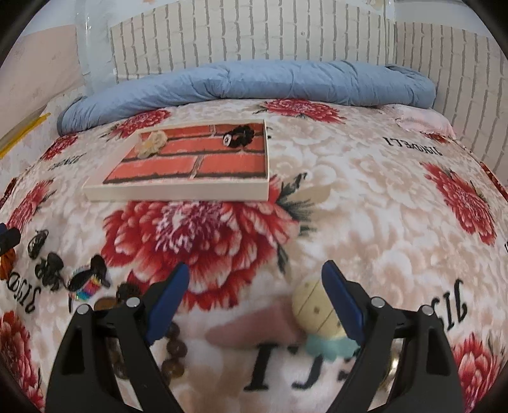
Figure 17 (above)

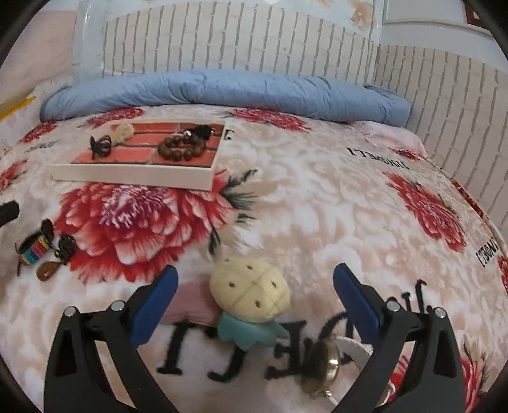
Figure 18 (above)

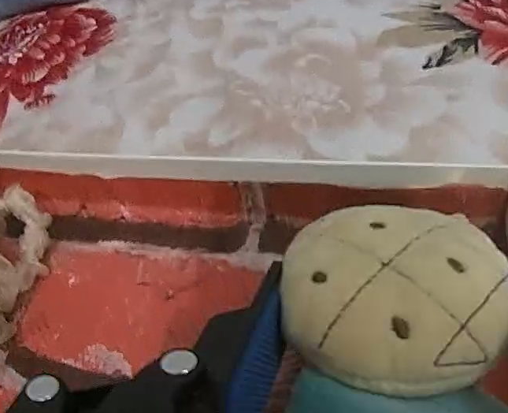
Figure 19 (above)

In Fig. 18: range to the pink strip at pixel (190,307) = 12 centimetres
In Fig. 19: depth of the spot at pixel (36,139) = 33 centimetres
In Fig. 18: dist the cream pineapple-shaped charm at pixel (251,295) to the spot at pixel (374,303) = 8 centimetres
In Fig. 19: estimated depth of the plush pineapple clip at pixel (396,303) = 9 centimetres
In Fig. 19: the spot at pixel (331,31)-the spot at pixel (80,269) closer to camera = the spot at pixel (80,269)
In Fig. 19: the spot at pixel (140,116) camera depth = 32 centimetres
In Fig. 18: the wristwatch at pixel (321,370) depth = 9 centimetres
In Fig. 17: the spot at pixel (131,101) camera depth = 61 centimetres
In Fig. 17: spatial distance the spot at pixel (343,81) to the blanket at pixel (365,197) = 62 centimetres
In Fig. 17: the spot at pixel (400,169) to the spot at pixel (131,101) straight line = 94 centimetres
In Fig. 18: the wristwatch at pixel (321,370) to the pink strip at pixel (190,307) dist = 10 centimetres
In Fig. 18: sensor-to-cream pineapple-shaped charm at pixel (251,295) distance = 12 centimetres
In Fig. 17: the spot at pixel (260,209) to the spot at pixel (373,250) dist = 15 centimetres
